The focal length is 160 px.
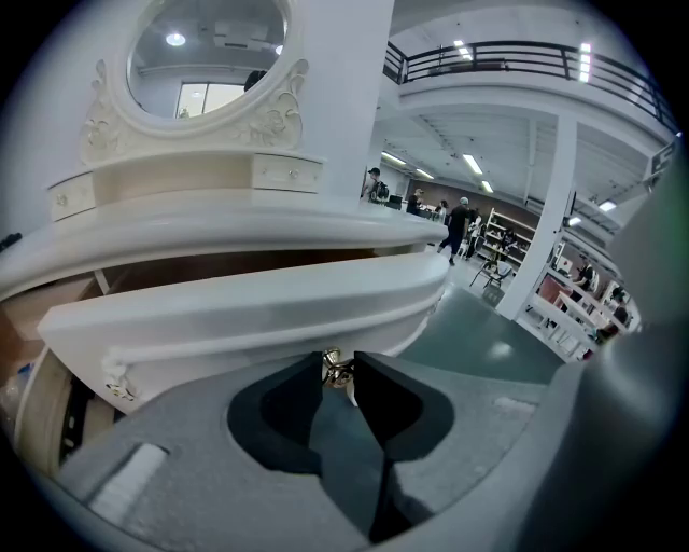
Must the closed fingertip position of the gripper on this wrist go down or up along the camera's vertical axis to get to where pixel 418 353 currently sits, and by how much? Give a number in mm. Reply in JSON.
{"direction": "down", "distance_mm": 552}

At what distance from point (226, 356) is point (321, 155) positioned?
598 mm

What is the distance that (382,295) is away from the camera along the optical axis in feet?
0.403

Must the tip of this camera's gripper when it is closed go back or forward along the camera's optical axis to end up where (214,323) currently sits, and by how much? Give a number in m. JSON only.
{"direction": "back", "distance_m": 0.025}

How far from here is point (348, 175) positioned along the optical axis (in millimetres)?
584

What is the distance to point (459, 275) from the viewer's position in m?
2.924

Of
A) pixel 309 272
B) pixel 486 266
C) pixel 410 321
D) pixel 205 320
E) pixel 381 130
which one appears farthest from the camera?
pixel 381 130

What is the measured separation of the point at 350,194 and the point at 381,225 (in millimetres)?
562

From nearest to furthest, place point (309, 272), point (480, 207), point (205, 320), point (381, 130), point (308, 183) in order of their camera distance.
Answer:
point (205, 320)
point (309, 272)
point (308, 183)
point (381, 130)
point (480, 207)

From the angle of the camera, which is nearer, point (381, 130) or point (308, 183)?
point (308, 183)

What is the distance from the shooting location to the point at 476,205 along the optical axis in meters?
4.416

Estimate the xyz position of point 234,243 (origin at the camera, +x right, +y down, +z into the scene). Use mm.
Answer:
(-74, -21, 99)

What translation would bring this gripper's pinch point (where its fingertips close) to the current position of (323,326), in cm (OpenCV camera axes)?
(-2.1, -1.6, 0.3)

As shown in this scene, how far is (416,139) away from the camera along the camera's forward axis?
2963 millimetres

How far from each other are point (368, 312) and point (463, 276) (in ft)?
12.306

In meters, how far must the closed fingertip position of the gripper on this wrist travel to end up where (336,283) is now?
0.049

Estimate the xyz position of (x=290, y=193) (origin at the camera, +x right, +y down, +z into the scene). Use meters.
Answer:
(-0.115, -0.178, 0.328)

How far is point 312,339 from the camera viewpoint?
0.112 metres

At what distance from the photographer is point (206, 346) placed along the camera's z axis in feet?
0.275

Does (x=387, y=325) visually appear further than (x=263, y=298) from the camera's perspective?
Yes

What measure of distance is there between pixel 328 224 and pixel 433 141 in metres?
4.454

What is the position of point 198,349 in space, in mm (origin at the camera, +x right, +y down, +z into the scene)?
(-95, 50, 81)

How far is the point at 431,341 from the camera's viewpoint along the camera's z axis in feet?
4.021

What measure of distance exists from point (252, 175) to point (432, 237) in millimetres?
385

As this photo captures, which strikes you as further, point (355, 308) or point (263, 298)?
point (355, 308)

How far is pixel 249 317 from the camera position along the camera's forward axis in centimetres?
9.4

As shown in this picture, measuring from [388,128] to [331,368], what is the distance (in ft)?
14.534
